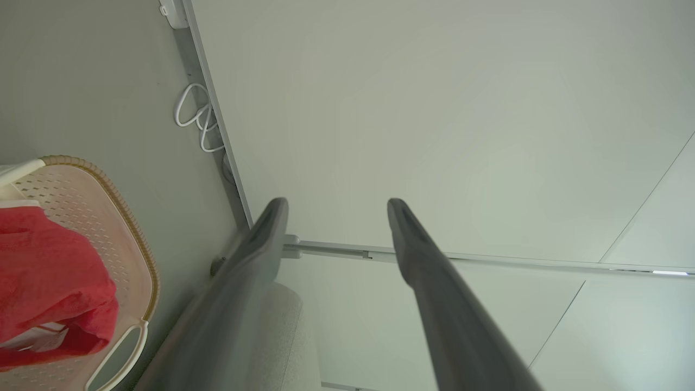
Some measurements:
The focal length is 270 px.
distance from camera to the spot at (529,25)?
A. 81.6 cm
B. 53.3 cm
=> B
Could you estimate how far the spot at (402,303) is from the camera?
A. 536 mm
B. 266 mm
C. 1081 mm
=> C
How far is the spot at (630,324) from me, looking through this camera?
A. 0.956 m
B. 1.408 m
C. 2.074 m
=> A
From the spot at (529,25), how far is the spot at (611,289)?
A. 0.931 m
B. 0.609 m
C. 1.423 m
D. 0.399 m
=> A
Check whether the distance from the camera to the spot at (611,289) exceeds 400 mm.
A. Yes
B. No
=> A
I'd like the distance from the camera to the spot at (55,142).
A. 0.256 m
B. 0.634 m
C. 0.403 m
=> C
